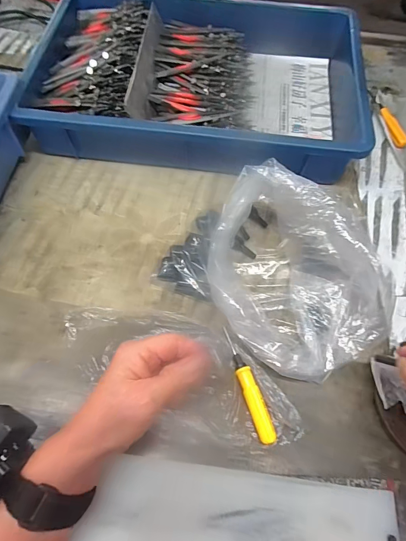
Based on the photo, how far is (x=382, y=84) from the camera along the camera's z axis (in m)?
0.555

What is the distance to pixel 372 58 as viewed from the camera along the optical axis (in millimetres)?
583

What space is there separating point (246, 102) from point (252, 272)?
278 mm

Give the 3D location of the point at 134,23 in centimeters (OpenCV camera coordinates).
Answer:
(-9.6, -34.5, 48.8)

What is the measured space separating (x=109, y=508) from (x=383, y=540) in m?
0.222

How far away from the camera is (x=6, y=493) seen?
22.3 cm

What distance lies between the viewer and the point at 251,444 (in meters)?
0.302

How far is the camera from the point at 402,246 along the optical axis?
420 millimetres

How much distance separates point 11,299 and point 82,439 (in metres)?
0.203

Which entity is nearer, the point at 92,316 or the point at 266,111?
the point at 92,316

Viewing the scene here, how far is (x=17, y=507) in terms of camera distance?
0.219 meters

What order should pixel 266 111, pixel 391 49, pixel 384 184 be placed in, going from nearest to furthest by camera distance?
1. pixel 384 184
2. pixel 266 111
3. pixel 391 49

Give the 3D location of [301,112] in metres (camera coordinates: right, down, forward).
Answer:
(0.147, -0.235, 0.519)

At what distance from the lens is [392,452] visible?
1.010 feet

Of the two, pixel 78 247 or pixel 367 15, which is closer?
pixel 78 247

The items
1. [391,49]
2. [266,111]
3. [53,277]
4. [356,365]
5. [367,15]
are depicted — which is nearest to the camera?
[356,365]

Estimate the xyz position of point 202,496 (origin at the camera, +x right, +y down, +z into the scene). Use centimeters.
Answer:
(-0.1, 18.8, 27.8)

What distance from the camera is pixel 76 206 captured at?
43.3 centimetres

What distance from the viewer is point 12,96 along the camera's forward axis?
0.403m

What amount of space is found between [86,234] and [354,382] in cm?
33.7

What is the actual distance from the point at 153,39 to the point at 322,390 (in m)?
0.508

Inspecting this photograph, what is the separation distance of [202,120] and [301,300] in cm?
25.6
